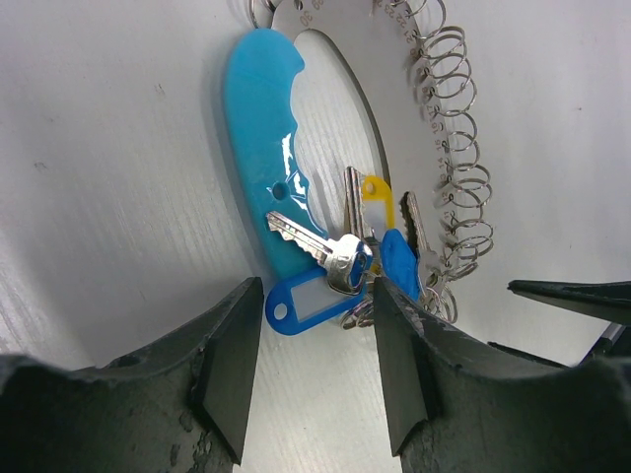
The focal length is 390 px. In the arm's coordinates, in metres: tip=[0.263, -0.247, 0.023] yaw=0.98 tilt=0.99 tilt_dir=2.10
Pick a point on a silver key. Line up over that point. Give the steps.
Silver key: at (336, 255)
Going straight down, the gripper lands at: (307, 283)
Gap right in the picture ≈ 0.012 m
Gap up in the picture ≈ 0.011 m
Picture right, in the arm's axes = (cos(yaw), sin(yaw)) = (cos(0.98), sin(0.98)) = (0.557, 0.830)
Picture up, in the arm's axes = (-sin(yaw), cos(yaw)) = (-0.830, 0.557)
Move = gap right × picture right + gap up × picture up = 0.012 × (0.557, 0.830) + 0.011 × (-0.830, 0.557) = (-0.002, 0.016) m
Goal = tip + move = (0.263, -0.247) + (-0.002, 0.016) = (0.261, -0.231) m
Distance to move = √((-0.002)² + 0.016²) = 0.016 m
Lined up before moving (within 0.02 m)? 0.016 < 0.02, so yes
